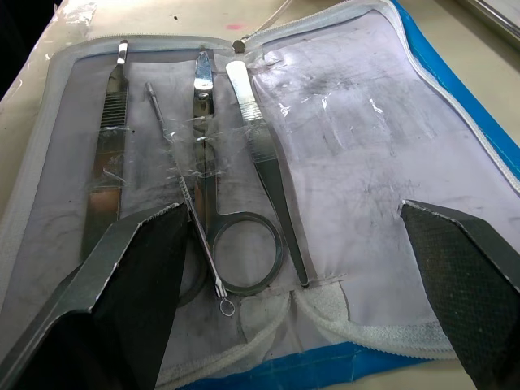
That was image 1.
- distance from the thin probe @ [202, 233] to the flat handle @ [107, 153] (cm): 6
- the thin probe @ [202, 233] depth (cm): 10
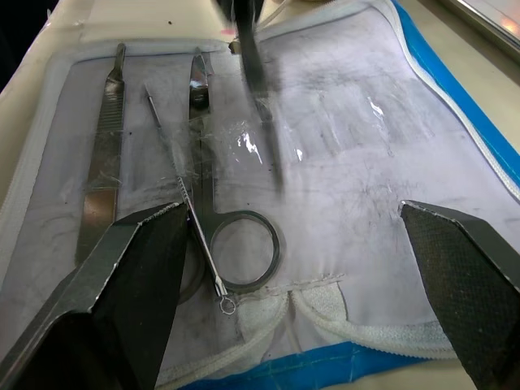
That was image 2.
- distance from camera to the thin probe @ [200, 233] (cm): 10
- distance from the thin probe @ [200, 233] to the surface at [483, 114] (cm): 12
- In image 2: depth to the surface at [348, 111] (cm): 14
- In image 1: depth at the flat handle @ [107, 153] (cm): 13
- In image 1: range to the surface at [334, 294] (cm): 9
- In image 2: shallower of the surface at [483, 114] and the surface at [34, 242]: surface at [34, 242]
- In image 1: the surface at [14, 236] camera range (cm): 11
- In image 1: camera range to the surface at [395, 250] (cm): 10
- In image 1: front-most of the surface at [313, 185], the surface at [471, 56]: surface at [313, 185]
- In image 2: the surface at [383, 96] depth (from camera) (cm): 14
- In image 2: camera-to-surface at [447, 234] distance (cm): 8
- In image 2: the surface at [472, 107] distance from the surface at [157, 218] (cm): 13
